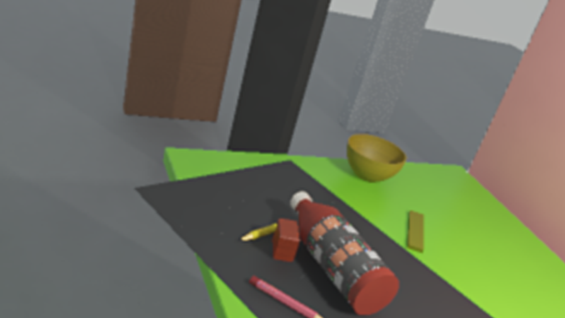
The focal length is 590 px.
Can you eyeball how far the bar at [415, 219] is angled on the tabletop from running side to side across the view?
roughly 77 deg
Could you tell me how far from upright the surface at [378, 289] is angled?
roughly 0 deg
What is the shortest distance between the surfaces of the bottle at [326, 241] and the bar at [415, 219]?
roughly 12.8 cm
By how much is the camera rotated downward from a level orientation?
roughly 26 deg
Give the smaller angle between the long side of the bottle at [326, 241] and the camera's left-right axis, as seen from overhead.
roughly 63 deg
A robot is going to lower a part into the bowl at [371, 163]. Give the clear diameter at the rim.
roughly 11.0 cm
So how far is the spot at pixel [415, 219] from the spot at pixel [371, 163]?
roughly 12.7 cm
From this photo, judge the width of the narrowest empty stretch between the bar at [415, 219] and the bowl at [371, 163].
roughly 7.5 cm
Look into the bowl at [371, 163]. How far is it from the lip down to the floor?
roughly 5.5 cm
